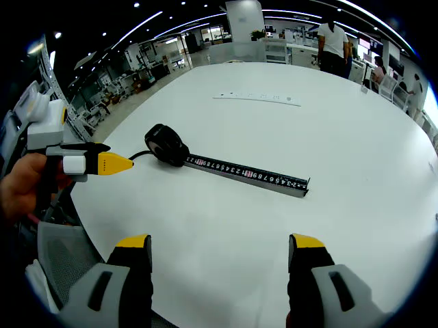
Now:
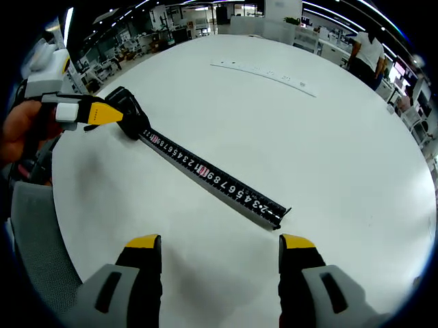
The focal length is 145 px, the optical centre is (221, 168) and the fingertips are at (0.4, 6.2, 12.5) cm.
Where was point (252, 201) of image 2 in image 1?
[286, 182]
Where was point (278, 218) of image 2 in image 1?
[305, 187]
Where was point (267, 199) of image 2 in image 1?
[294, 178]
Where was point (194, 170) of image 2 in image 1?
[242, 175]
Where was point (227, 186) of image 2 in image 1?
[267, 177]
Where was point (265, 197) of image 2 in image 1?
[293, 178]
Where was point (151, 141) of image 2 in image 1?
[198, 164]
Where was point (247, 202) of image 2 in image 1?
[282, 183]
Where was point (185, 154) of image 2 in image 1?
[231, 166]
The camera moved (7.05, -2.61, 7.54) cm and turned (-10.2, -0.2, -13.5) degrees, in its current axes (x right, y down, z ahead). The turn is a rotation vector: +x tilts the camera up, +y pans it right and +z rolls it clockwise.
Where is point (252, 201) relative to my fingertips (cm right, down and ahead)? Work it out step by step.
Match in image 1: (286, 182)
Lens distortion: too large to triangulate
Depth by eye ≈ 14.5 cm
Right of the camera = (x − centre x) × depth ÷ focal length = (252 − 221) × 14.5 ÷ 145 = 3.1 cm
Down from the camera = (y − centre y) × depth ÷ focal length = (201 − 168) × 14.5 ÷ 145 = 3.3 cm
From the fingertips = (right, down, depth) − fingertips = (3.1, 3.3, 14.5) − (0.4, 6.2, 12.5) = (2.7, -2.9, 2.0) cm
Would the fingertips close on that exact spot? no
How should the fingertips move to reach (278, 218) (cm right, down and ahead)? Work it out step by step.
Match in image 1: (305, 187)
Lens distortion: significant, but it mostly cancels in the depth
Without the rotation = (305, 187) rotated by (10.2, 0.2, 13.5) degrees = (300, 180)
Disparity in y = 180 − 218 = -38 px
Pixels from centre = 180 − 168 = 12 px
Depth = (focal length × move down − pixels from centre × move ahead) ÷ disparity = (145 × (-2.61) − 12 × 7.54) ÷ (-38) = (-378.45 − 90.48) ÷ (-38) = -468.93 ÷ (-38) = 12.3 cm
Right of the camera ≈ 5.3 cm
Down from the camera ≈ 4.7 cm
From the fingertips = (right, down, depth) − fingertips = (5.3, 4.7, 12.3) − (0.4, 6.2, 12.5) = (4.9, -1.5, -0.2) cm
Would the fingertips close on that exact spot? maybe
